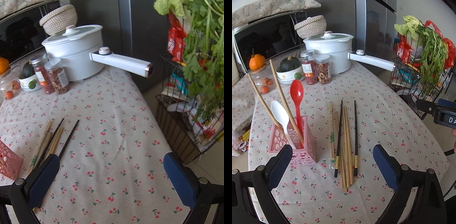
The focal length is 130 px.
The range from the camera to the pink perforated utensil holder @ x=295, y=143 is 20.4 cm.
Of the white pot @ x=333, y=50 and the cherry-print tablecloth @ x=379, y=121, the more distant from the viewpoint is the white pot.
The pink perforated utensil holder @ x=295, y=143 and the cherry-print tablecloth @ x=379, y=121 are 25.3 cm apart.
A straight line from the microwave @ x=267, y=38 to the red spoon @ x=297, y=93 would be 52.1 cm long.
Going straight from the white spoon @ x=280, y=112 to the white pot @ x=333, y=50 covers 33.7 cm.
